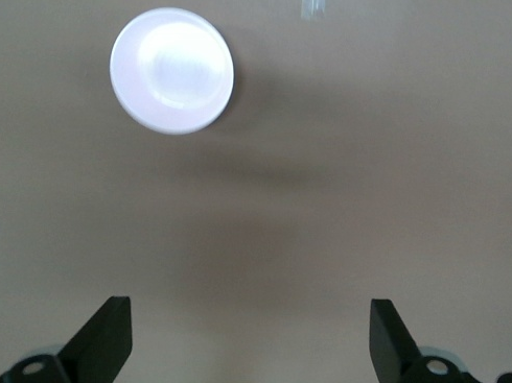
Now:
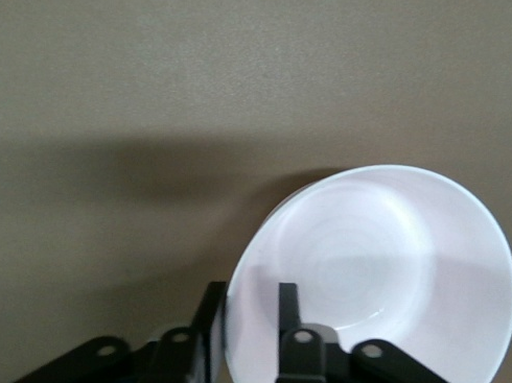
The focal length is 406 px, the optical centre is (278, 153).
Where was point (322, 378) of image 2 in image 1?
on the gripper
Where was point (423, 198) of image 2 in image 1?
[208, 25]
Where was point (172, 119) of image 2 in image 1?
out of view
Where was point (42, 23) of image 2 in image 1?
out of view
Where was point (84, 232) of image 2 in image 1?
[75, 14]
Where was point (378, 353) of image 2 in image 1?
on the gripper
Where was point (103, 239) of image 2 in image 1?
[82, 19]
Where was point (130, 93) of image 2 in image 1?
out of view
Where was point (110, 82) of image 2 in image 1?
out of view
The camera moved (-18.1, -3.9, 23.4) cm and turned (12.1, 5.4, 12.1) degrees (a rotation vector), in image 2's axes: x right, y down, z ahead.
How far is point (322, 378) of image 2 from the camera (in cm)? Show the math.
Same point in image 1: it moves with the camera, so can't triangulate
Depth by eye: about 9.4 cm
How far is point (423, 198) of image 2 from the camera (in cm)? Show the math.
Same point in image 1: (208, 25)
Lens distortion: small
With the camera's turn undone = (208, 25) rotated by (-12.1, -5.4, -12.1) degrees = (155, 133)
Disparity in x = 155 - 423 = -268 px
Pixels from centre = 155 - 278 = -123 px
Depth = (focal length * move right - pixels from centre * move ahead) / disparity = (406 * (-18.1) - (-123) * 23.4) / (-268) = (-7348.6 - (-2878.2)) / (-268) = -4470.4 / (-268) = 16.7 cm
